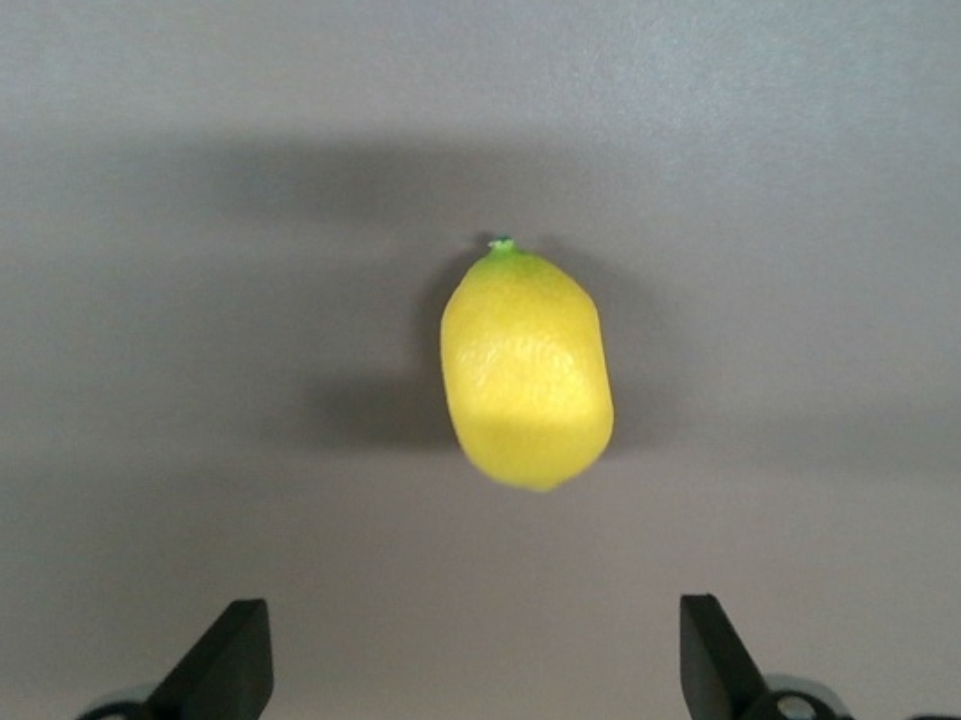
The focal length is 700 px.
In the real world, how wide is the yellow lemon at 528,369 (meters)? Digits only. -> 0.055
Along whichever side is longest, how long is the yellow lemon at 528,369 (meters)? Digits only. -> 0.093
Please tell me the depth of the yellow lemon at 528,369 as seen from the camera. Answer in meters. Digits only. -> 0.227
